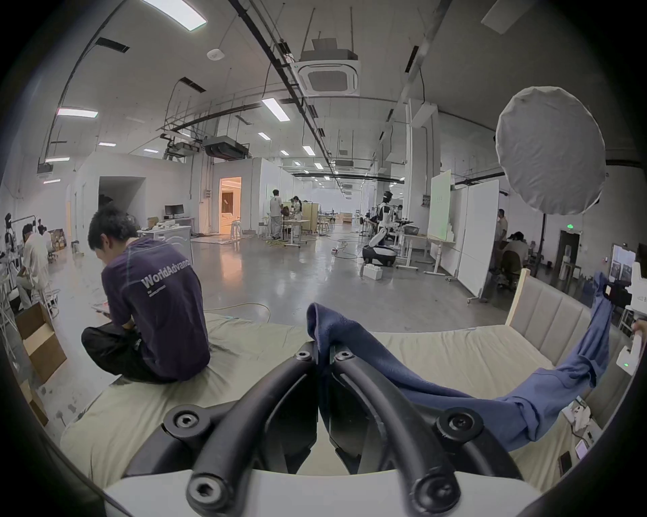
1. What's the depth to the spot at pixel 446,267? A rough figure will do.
354 cm
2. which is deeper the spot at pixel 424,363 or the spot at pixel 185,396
the spot at pixel 424,363
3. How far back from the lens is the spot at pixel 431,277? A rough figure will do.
341 cm
